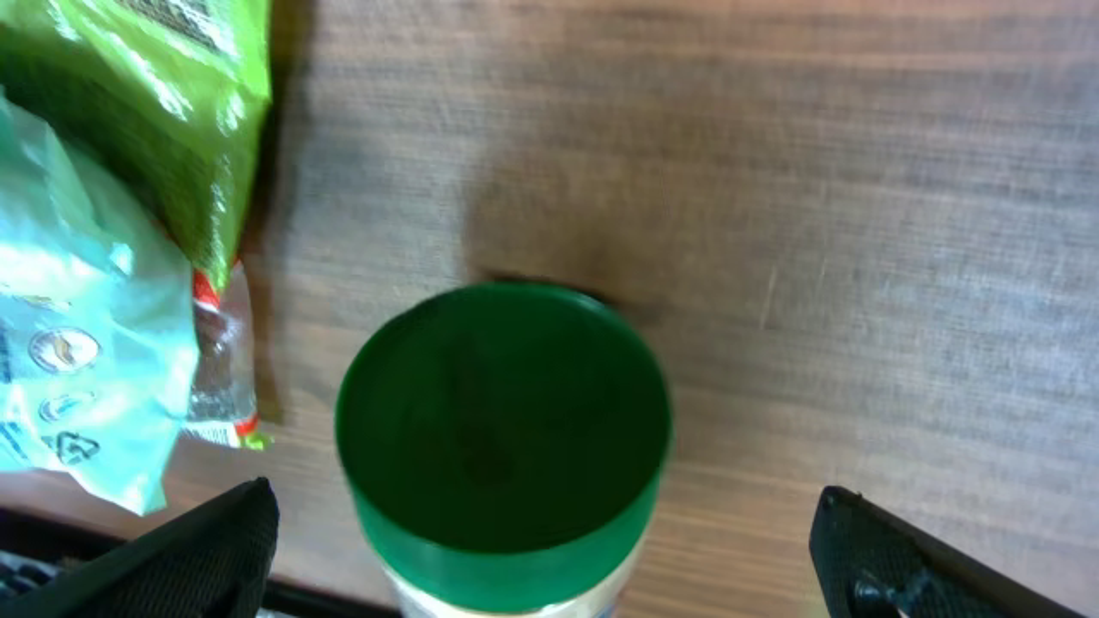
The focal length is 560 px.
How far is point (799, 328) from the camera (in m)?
0.12
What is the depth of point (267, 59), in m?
0.10
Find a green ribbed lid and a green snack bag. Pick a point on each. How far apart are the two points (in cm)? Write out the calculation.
Green ribbed lid: pixel (505, 412), depth ~ 10.7 cm
Green snack bag: pixel (139, 71), depth ~ 11.0 cm
Offset in the image plane ~ 9.9 cm
Depth offset = 11.0 - 10.7 = 0.3 cm
Distance = sqrt(offset in the image plane**2 + depth offset**2) = sqrt(9.9**2 + 0.3**2) = 9.9 cm
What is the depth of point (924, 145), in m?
0.09
